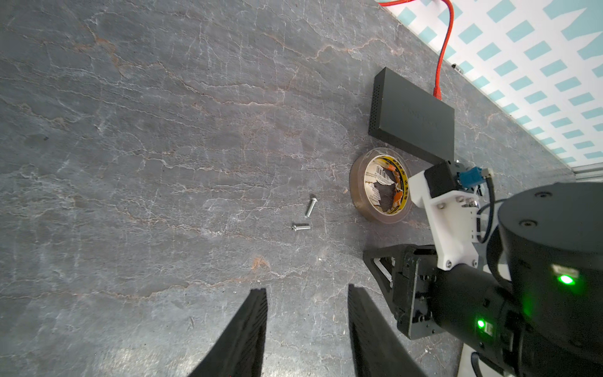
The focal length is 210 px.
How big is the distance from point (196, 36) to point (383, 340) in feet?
1.008

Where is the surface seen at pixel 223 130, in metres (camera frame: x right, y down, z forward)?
(-0.091, -0.055, 0.236)

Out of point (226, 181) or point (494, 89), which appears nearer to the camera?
point (226, 181)

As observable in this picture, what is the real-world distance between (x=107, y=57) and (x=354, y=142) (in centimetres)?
29.0

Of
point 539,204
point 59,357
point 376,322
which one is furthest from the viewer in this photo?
point 59,357

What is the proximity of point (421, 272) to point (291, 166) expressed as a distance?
0.556ft

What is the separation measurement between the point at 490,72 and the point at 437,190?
0.457 metres

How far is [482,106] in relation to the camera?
0.461m

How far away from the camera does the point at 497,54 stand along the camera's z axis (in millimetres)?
438

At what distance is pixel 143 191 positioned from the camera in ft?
0.652

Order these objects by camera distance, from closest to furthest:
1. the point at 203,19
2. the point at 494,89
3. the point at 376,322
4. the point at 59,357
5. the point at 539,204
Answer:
1. the point at 376,322
2. the point at 539,204
3. the point at 59,357
4. the point at 203,19
5. the point at 494,89

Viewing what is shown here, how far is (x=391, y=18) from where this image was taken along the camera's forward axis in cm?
38.7

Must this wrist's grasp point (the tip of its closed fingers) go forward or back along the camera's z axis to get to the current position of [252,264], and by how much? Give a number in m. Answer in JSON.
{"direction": "forward", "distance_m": 0.130}

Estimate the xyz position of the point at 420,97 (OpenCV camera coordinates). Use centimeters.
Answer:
(18.9, -13.1, 34.1)

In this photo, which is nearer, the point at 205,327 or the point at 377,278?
the point at 205,327

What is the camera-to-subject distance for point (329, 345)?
0.242 meters

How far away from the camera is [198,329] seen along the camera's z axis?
19.7 centimetres

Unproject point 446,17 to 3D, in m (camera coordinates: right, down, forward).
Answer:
(0.275, -0.300, 0.405)

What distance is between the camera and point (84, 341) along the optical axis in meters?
0.167

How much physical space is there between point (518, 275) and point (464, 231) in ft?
0.235

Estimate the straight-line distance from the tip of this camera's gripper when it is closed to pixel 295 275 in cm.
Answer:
15.4

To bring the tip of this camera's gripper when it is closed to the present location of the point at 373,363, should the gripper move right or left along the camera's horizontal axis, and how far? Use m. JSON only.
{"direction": "right", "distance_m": 0.021}

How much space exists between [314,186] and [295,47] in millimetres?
184

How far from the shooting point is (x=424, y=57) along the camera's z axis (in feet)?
1.335

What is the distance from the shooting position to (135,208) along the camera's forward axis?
194 mm

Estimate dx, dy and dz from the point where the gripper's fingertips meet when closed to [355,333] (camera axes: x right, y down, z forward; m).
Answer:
(0.020, 0.005, -0.013)

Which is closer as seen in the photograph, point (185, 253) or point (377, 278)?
point (185, 253)
